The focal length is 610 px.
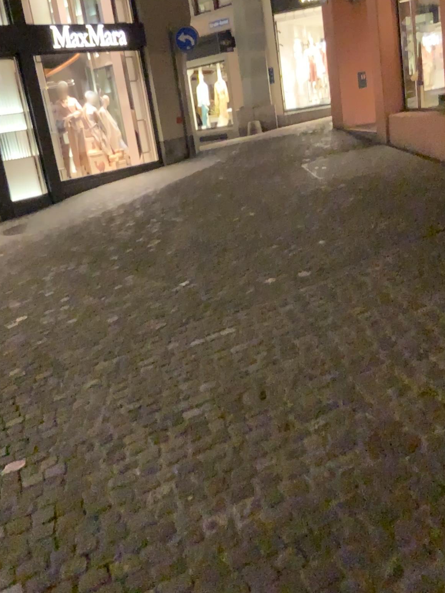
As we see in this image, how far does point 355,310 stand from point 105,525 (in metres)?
2.00

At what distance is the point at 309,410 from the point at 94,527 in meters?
1.03

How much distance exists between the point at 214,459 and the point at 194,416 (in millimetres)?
420

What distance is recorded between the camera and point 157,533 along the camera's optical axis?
2.18 meters

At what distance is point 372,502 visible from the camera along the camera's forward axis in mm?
2082

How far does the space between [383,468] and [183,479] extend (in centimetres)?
77

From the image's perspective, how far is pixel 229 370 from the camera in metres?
3.35

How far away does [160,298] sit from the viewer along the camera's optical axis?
4.86 m

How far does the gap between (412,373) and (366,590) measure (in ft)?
4.17

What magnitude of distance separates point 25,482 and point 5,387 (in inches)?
50.5

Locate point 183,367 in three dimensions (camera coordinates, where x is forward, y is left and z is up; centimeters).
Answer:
(353, 22, -41)

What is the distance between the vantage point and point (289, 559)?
6.31 feet

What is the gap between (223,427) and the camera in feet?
9.09

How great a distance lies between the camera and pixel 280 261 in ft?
16.1

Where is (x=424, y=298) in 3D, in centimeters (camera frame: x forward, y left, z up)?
(359, -118, -1)

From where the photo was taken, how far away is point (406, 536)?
1.91m

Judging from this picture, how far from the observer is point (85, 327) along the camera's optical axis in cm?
467

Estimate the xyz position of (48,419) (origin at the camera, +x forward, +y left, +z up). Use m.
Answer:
(3.30, 0.93, -0.66)
